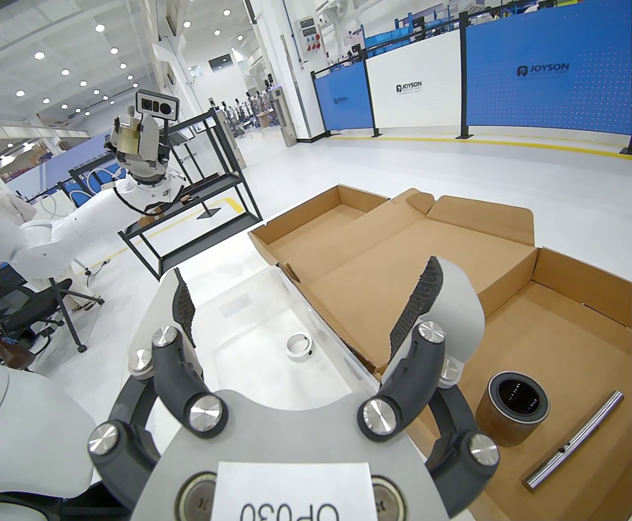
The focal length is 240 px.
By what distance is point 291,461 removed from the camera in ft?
0.179

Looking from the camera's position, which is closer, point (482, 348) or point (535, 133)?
point (482, 348)

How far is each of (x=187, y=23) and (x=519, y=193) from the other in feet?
21.034

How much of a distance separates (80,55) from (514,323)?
6.843 m

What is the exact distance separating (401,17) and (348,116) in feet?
6.378

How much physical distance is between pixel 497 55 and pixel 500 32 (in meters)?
0.196

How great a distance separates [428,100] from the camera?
2867 mm

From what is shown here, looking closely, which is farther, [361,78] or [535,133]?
[361,78]

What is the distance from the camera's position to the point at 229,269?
2.218 feet

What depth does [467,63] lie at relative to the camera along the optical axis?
7.600 feet

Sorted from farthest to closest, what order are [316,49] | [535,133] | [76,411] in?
[316,49] → [535,133] → [76,411]

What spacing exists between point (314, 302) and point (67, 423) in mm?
425

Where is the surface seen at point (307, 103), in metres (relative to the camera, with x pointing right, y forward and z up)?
(0.123, 4.357, 2.823)

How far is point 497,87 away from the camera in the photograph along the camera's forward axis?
7.216ft

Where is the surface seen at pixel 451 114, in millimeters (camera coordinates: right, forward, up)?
(1837, 2739, 1708)

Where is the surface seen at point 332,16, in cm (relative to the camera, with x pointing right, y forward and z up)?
(59.8, 408.5, 439.0)

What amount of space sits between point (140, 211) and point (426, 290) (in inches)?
20.83

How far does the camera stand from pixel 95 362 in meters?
1.666

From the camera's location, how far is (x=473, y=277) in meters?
0.337

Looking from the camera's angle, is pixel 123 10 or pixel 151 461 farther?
pixel 123 10

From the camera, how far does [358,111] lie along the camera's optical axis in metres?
3.831

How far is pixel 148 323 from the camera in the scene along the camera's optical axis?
0.291 feet

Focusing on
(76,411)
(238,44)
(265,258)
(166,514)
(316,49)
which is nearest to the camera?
(166,514)
